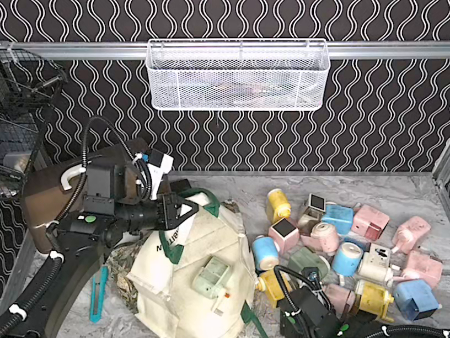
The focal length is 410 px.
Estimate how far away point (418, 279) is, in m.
0.958
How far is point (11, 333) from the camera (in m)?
0.448
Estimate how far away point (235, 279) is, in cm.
99.4
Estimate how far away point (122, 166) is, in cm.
66.3
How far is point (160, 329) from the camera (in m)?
0.836
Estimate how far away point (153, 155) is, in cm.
74.6
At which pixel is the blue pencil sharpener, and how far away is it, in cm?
(341, 217), 105.8 cm
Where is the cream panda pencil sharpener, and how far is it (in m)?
(374, 265), 0.981 m
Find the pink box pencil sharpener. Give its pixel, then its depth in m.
(370, 222), 1.054 m
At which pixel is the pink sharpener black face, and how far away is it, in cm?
(285, 233), 99.8 cm
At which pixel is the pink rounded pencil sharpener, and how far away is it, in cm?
(411, 233), 100.0 cm
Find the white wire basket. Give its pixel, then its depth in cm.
(297, 79), 88.3 cm
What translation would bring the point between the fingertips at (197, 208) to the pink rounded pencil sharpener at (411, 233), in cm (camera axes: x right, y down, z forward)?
50.8, 5.8, 19.4
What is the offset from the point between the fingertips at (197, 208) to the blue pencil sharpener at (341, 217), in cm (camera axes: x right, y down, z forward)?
35.5, 1.7, 25.2
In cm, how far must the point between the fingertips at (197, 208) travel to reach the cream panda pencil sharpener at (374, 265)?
46.7
